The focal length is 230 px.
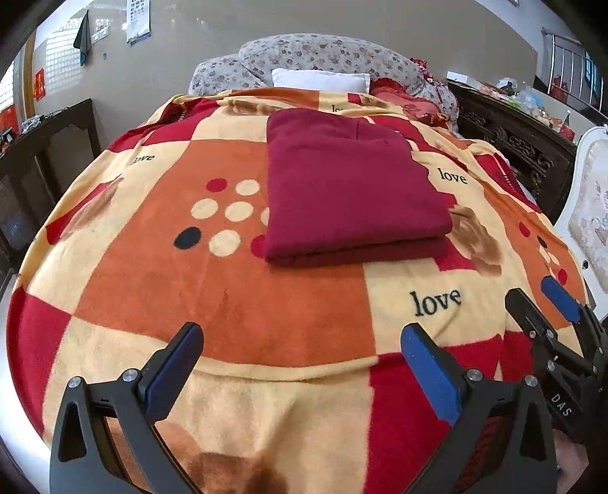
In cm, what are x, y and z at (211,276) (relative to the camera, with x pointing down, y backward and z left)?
(1.8, -18.8, 7.8)

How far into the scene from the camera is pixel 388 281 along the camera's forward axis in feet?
0.636

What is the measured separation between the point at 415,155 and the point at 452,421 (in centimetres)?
38.6

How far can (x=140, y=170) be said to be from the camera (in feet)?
0.917

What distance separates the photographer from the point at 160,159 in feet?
1.001

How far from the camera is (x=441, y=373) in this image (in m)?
0.066

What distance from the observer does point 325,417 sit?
0.114 m

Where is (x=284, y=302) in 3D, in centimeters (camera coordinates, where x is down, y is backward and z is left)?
(3.6, -17.8, 1.4)

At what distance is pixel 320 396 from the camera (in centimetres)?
12.2

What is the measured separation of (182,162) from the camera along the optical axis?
0.303m

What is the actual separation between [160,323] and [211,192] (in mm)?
176

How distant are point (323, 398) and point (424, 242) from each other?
0.546 feet

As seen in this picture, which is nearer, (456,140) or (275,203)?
(275,203)

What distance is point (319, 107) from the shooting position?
0.553 meters

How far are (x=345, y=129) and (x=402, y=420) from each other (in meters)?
0.359

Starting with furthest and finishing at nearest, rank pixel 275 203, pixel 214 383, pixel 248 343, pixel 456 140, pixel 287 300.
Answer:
pixel 456 140, pixel 275 203, pixel 287 300, pixel 248 343, pixel 214 383

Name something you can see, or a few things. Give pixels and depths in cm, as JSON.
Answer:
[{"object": "folded dark-red fleece garment", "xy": [349, 197], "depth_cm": 20.2}]

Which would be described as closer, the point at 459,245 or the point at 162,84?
the point at 459,245
